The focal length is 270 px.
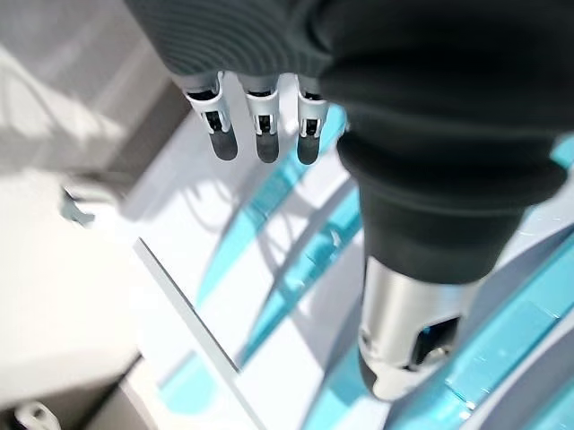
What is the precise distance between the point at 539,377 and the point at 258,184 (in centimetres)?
35.0

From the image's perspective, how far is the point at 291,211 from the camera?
35.3 cm

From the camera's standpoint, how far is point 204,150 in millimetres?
464

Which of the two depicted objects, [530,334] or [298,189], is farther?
[298,189]

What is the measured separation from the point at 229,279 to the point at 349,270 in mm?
165

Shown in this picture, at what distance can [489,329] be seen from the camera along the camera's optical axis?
0.778 feet

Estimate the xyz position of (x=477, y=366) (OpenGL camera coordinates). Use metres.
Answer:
(0.164, -0.110, -0.233)

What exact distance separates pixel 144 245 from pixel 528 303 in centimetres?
50.9

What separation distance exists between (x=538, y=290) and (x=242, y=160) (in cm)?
37.0

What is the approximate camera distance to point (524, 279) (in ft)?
0.780

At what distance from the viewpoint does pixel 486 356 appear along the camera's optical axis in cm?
23.3

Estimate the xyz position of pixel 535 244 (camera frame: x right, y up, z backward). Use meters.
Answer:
(0.220, -0.007, -0.241)

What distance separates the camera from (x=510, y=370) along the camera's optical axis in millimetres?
226

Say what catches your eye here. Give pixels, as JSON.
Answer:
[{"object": "blue drawer fronts", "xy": [296, 270]}]

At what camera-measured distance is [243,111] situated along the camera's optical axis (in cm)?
44.4

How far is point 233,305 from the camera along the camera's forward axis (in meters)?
0.361

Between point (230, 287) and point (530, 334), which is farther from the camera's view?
point (230, 287)
